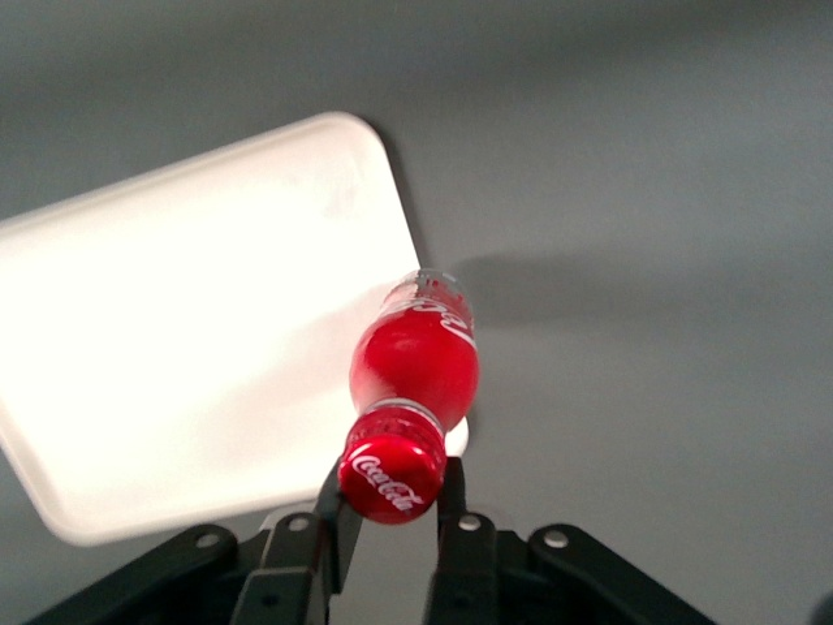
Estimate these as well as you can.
Width across the red cap, please. [centimeters]
2.6 centimetres
